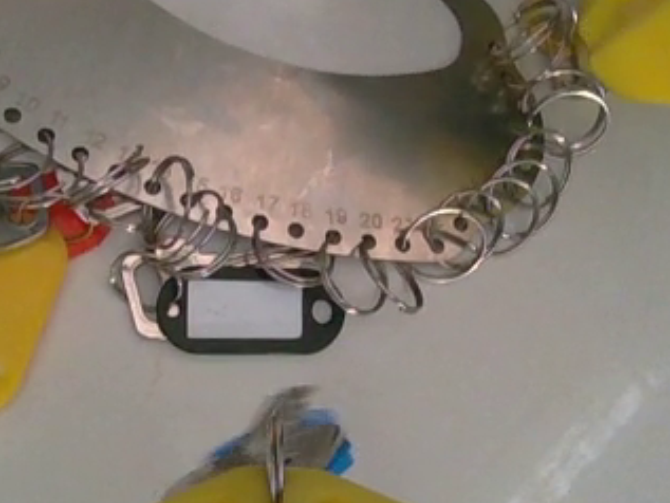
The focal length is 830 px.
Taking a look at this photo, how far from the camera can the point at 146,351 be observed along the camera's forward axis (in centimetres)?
20.1

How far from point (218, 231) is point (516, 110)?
0.308 feet

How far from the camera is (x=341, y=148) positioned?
0.725 feet

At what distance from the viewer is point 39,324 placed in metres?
0.188

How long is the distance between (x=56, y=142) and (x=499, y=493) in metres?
0.144

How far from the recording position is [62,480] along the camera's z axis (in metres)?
0.191

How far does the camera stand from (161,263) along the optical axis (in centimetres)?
20.1

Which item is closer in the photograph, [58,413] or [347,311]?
[58,413]

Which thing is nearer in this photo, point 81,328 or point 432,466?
point 81,328

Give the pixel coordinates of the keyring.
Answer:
(225, 153)

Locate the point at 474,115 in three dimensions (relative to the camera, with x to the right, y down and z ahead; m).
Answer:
(0.039, -0.038, 0.235)

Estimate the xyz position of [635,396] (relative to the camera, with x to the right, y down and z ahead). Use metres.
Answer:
(0.082, 0.040, 0.238)

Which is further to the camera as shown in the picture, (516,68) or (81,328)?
(516,68)

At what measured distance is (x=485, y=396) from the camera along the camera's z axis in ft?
0.740

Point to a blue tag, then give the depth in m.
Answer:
[339, 453], 0.210 m

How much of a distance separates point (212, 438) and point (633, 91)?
130 mm

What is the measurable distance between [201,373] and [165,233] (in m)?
0.035

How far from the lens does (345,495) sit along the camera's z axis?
0.274ft

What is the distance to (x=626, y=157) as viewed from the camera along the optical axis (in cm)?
25.1
